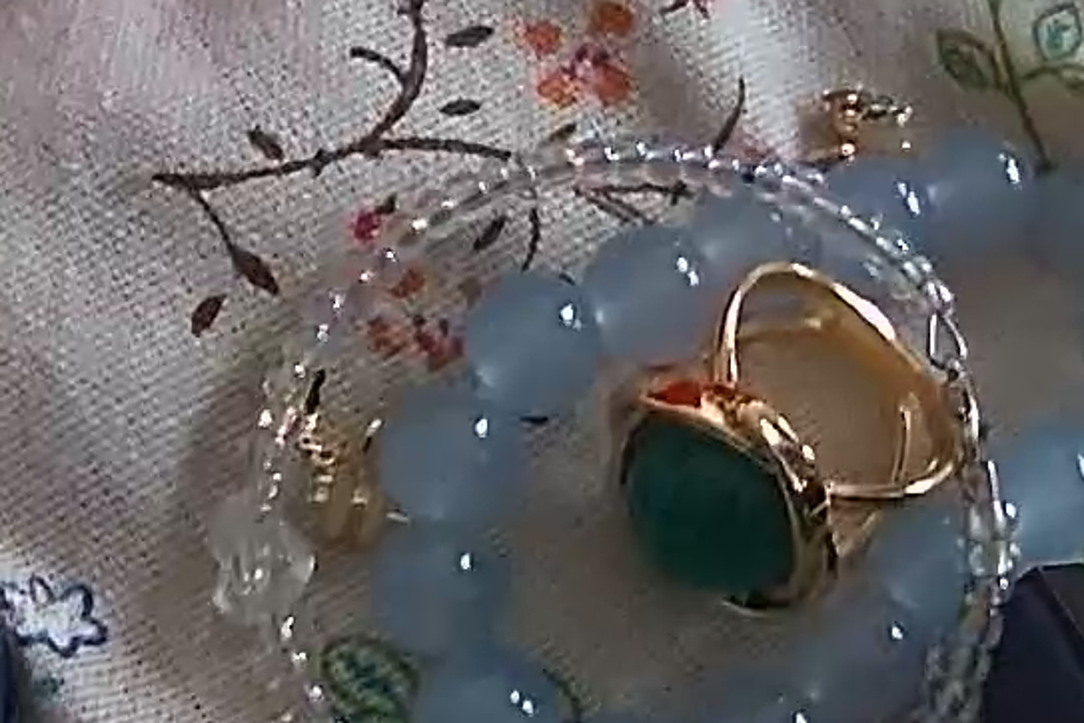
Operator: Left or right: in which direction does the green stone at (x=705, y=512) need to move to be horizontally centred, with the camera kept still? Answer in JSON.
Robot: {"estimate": "left"}
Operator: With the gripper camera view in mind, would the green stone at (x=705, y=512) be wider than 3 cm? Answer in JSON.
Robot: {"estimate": false}
